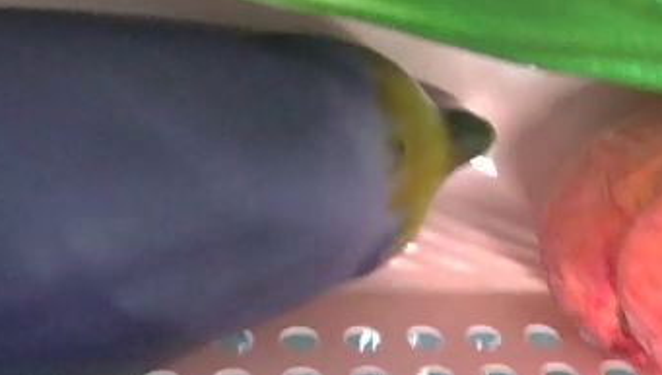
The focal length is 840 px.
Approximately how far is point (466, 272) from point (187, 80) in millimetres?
94

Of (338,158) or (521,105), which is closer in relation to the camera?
(338,158)

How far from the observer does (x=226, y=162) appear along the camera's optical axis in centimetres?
14.8

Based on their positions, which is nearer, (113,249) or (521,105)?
(113,249)

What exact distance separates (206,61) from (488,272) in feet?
0.31

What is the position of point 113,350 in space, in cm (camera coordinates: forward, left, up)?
(14.6, 3.6, -2.8)

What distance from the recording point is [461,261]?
211 mm

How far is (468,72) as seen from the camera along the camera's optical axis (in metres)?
0.19

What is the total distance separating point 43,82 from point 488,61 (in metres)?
0.09

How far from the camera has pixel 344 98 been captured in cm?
15.7

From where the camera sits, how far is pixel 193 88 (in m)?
0.15

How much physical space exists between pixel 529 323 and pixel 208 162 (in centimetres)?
9.5

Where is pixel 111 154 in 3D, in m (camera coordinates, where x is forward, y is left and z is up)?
(0.141, 0.034, 0.005)

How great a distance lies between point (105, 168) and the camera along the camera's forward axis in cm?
14.0

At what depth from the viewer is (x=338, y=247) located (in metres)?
0.16

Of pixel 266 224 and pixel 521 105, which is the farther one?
pixel 521 105

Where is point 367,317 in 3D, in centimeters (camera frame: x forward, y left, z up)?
(20.3, -0.9, -3.2)

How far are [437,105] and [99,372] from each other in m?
0.09

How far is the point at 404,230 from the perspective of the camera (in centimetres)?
16.7

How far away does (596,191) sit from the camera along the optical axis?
6.48 inches
